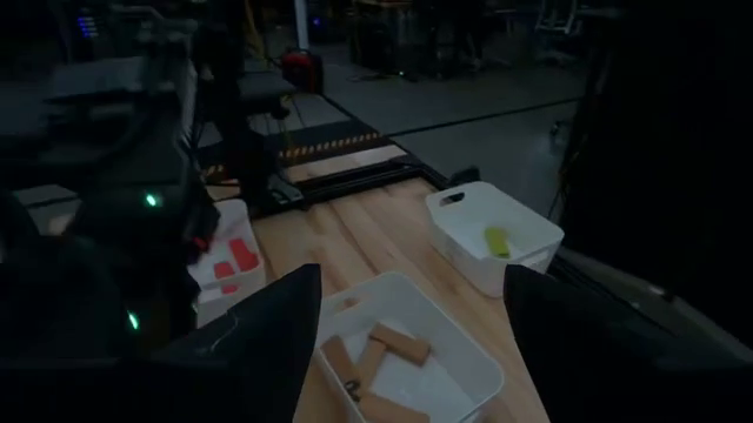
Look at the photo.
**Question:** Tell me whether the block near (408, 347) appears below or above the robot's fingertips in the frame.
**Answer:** below

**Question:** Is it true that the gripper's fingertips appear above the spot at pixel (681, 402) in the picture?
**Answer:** yes

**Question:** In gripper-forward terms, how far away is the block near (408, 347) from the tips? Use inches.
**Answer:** approximately 11.1 inches

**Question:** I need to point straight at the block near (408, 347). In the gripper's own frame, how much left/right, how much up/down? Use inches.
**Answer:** 0.9 inches right / 10.3 inches down

